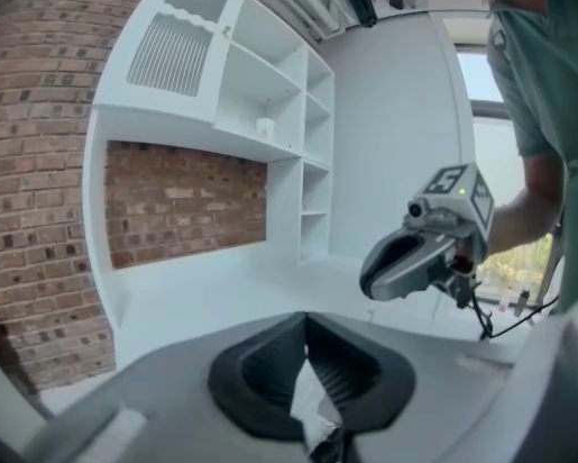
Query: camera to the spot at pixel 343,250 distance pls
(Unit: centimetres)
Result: 119.5 centimetres
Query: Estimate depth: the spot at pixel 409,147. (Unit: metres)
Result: 0.849 metres
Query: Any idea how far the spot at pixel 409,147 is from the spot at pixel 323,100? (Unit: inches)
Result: 23.7 inches
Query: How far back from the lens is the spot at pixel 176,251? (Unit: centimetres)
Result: 64.2 centimetres
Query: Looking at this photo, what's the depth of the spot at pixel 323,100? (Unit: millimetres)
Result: 859 millimetres
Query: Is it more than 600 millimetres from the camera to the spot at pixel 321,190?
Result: yes
